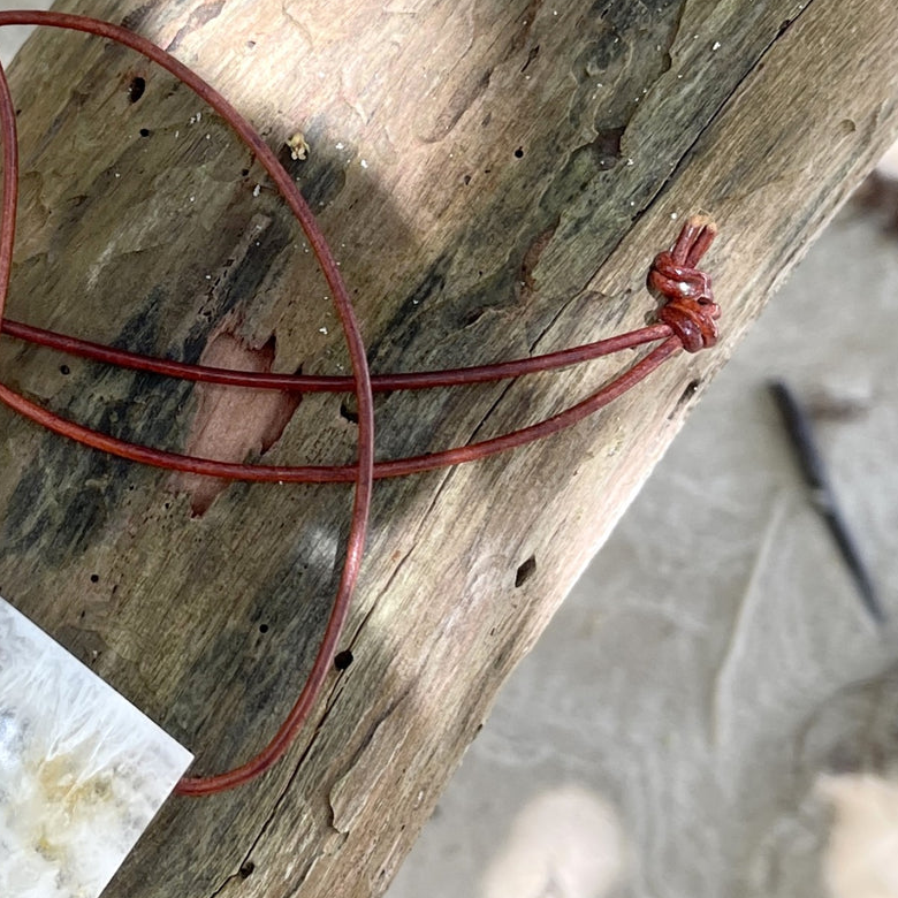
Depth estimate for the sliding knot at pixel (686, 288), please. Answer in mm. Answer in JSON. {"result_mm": 259}
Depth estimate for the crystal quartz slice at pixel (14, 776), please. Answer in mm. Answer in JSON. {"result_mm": 248}
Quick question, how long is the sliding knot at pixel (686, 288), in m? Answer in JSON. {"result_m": 0.016}
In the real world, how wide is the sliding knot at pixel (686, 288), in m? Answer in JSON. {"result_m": 0.008}
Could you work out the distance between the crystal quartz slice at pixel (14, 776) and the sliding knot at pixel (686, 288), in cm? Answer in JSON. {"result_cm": 10.7}
